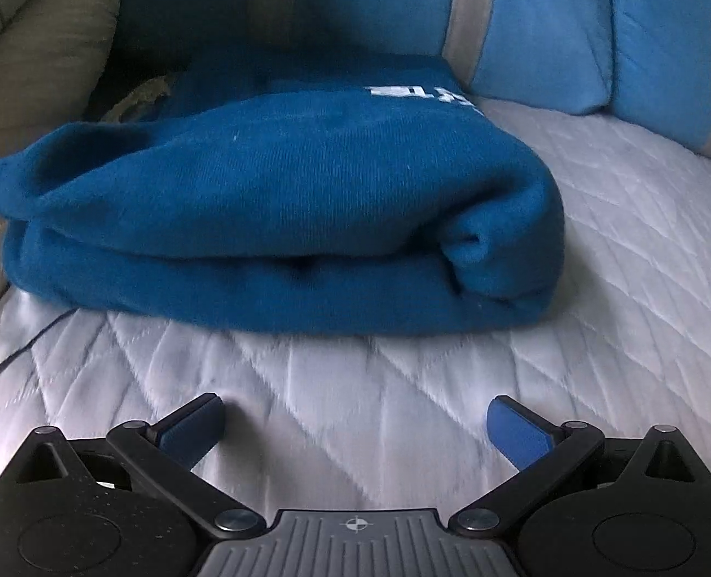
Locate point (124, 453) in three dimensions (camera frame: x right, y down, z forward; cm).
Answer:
(-5.2, 3.6, 7.6)

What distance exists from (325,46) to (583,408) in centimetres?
39.1

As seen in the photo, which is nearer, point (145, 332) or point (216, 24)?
point (145, 332)

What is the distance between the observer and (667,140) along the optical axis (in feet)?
1.26

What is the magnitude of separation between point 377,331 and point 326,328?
1.9 centimetres

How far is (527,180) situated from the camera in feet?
0.37

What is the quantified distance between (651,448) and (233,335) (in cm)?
15.3

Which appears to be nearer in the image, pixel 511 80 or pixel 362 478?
pixel 362 478

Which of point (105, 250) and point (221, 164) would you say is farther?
point (105, 250)

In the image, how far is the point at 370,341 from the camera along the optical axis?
16.6cm

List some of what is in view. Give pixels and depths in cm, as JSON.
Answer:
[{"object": "quilted bedspread", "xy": [635, 280], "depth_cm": 19.9}, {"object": "folded dark blue garment", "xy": [271, 214], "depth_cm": 11.4}]

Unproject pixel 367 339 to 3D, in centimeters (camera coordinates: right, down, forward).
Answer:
(0.5, 2.1, 16.7)

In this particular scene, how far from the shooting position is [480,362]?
6.32 inches

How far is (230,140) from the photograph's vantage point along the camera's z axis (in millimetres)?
117

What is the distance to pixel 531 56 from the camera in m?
0.36

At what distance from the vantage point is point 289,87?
9.76 inches

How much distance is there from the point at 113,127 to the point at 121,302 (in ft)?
0.24

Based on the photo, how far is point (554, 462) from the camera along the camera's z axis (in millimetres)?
75
